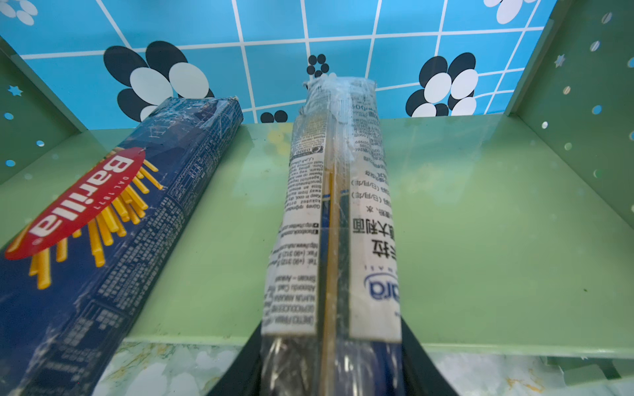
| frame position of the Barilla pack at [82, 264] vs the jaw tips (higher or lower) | higher |
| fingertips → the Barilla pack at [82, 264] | 115 millimeters |
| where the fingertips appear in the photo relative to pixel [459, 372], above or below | above |
